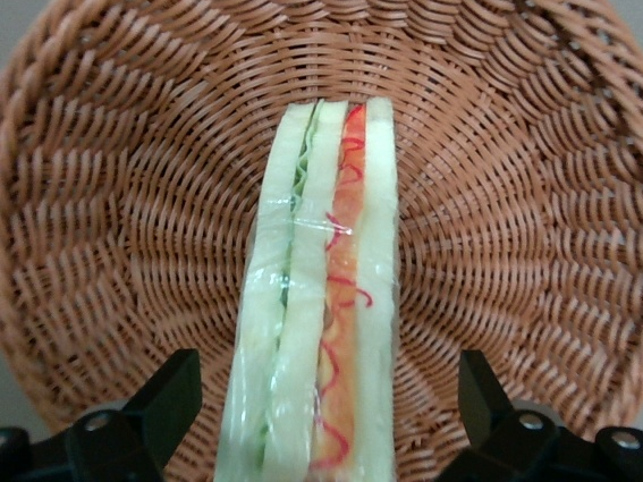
Query: How much do I need to move up or down, in my own frame, to center the gripper on the sandwich seen at x=330, y=277?
Result: The up/down offset of the sandwich seen at x=330, y=277 from the tool axis, in the gripper's own frame, is 36 millimetres up.
